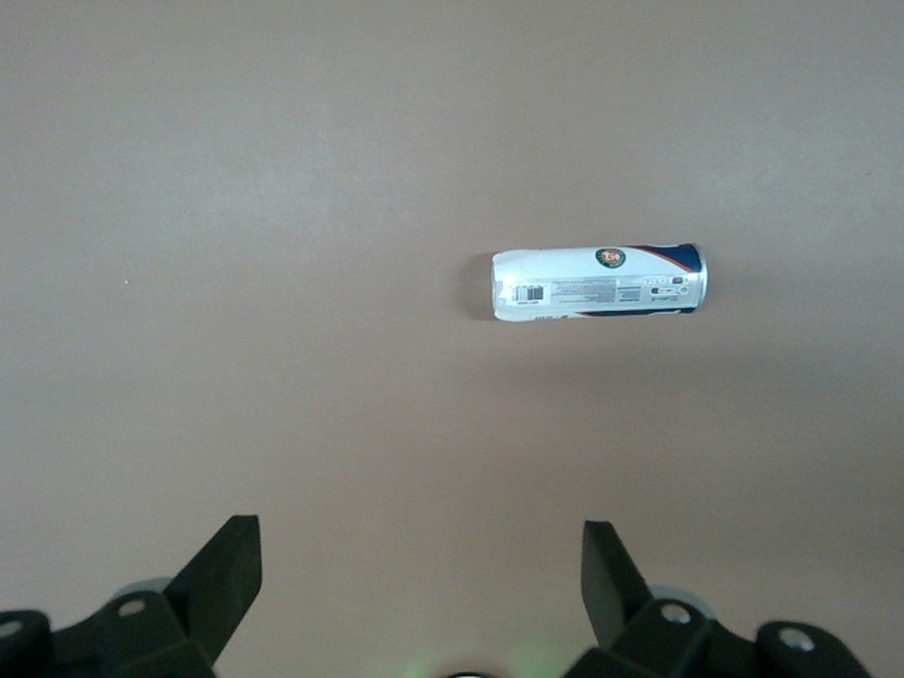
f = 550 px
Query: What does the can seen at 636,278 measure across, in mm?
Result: 69 mm
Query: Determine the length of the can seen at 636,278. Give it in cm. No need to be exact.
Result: 21 cm
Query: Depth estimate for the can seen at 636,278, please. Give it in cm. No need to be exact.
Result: 54 cm
